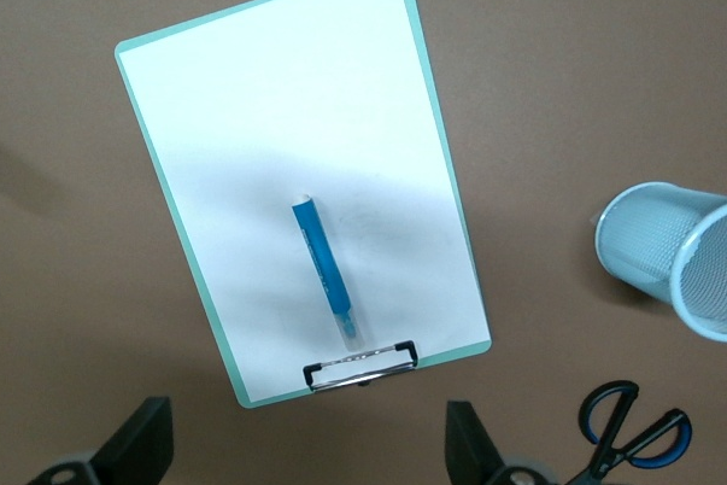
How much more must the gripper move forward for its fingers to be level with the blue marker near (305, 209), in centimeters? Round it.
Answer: 20 centimeters.
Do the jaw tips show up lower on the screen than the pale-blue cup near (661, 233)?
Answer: Yep.
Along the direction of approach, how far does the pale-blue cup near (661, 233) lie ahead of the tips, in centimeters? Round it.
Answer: 13 centimeters.
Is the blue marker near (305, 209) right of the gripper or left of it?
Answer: Left.
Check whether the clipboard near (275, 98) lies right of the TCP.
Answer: Nope.
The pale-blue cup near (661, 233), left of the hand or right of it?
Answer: Right.
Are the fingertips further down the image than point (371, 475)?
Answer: Nope.
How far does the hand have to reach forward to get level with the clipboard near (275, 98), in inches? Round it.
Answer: 8 inches.
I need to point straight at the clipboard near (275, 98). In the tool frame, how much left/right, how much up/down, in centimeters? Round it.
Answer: 4 centimeters to the left / 14 centimeters up.
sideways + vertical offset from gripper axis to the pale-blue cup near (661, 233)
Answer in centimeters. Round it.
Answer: 21 centimeters to the right / 5 centimeters up.
